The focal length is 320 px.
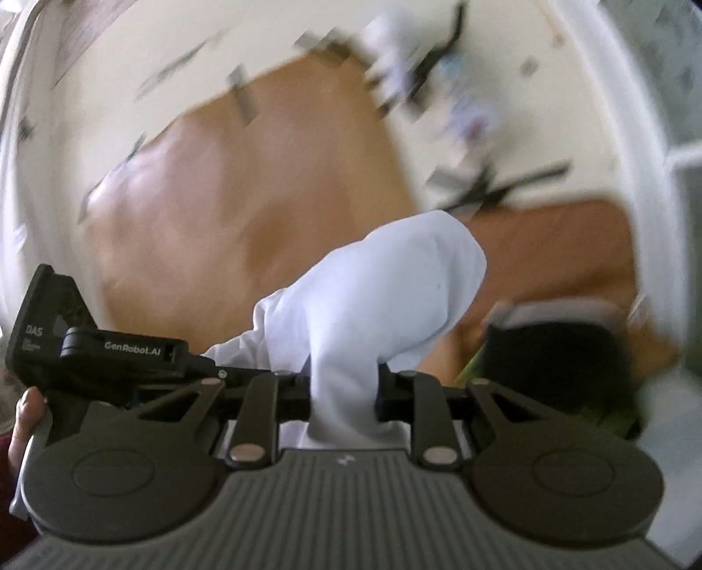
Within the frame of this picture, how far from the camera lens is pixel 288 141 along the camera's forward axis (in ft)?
1.624

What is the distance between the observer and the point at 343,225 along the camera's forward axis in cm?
50.2

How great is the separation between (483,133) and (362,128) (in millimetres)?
184

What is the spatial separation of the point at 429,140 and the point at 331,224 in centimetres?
20.2

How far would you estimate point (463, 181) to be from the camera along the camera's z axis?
0.446 metres

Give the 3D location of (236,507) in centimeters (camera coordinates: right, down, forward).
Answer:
(-1.8, 3.6, 4.2)

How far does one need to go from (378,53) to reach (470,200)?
27.9 centimetres

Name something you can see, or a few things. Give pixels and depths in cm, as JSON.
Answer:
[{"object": "wall", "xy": [460, 87], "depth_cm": 38.5}]

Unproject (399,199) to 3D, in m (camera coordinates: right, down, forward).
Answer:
(0.079, -0.133, 0.471)

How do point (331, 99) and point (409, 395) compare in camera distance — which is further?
point (331, 99)

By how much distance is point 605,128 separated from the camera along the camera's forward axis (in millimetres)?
351

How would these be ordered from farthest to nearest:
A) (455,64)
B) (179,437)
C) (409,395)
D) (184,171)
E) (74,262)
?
(74,262), (184,171), (455,64), (409,395), (179,437)

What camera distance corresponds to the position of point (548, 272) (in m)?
0.419

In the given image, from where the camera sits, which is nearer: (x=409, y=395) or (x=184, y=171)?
(x=409, y=395)

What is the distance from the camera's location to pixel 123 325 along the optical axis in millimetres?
686

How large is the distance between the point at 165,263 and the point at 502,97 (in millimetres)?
695

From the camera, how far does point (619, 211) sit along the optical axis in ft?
1.224

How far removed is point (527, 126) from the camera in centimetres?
40.0
